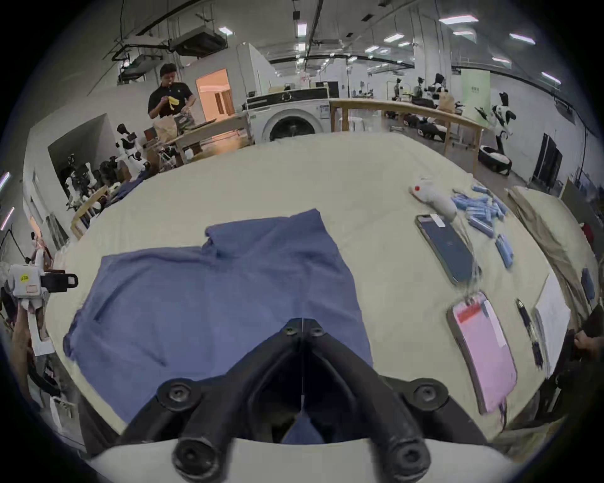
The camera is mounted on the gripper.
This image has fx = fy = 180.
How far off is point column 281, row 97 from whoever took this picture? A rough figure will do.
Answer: I'd estimate 97 cm.
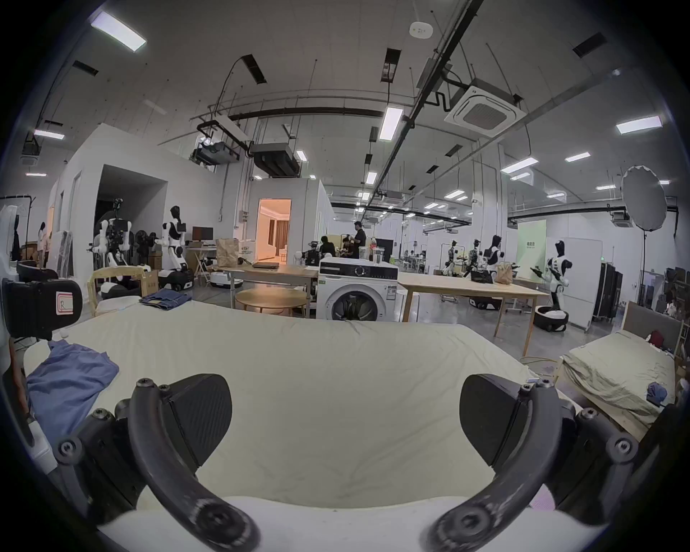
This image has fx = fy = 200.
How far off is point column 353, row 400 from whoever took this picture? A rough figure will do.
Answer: I'd estimate 47 cm.
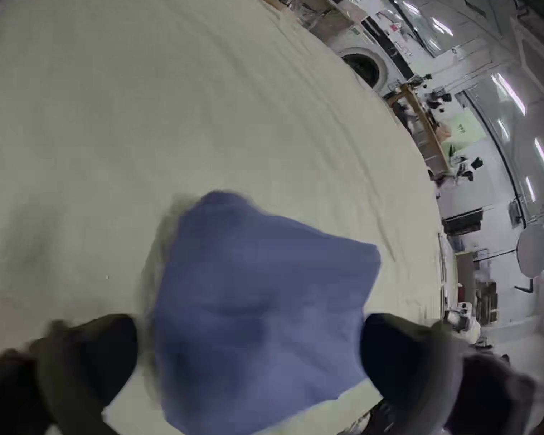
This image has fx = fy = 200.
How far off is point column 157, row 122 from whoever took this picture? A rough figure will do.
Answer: I'd estimate 14 cm.
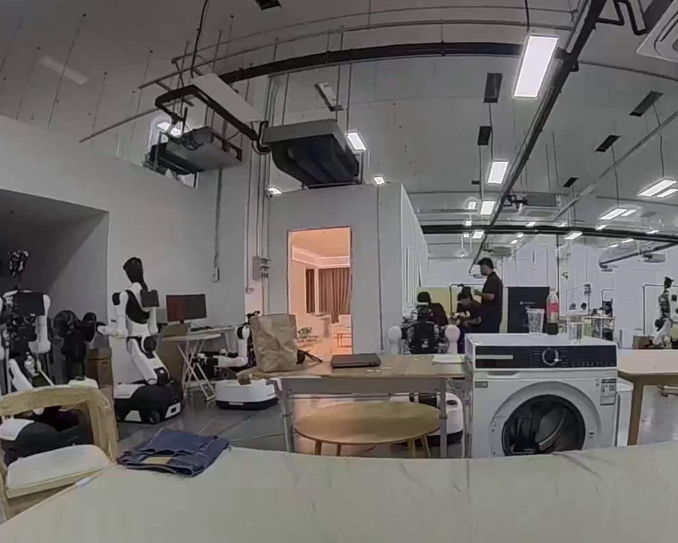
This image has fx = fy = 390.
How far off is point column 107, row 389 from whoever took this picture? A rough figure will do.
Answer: I'd estimate 284 cm.
